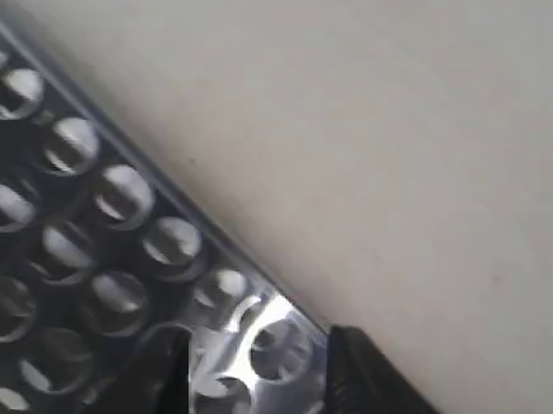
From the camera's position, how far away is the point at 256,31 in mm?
294

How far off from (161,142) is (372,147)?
101mm

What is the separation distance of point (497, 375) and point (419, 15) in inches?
7.15

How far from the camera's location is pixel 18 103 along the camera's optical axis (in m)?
0.20

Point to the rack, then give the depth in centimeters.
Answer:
[50, 208], 20.4 centimeters

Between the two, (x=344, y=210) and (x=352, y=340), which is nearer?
(x=352, y=340)

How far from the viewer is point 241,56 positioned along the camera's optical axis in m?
0.29

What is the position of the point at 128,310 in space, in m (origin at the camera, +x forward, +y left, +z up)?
(0.210, 0.050, -0.035)

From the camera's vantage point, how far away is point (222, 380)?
21.6 centimetres

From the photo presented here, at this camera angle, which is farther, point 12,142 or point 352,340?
point 12,142

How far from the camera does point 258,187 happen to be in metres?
0.30

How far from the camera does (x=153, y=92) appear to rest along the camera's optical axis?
288 mm

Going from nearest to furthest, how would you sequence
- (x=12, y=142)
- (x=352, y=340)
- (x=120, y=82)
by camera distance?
(x=352, y=340)
(x=12, y=142)
(x=120, y=82)

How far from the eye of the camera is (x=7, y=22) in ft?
0.66

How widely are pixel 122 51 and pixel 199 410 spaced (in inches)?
6.41

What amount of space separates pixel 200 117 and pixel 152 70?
0.100ft

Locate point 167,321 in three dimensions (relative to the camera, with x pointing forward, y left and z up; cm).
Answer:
(21.1, 3.7, -3.9)

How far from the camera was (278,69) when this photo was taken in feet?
0.97
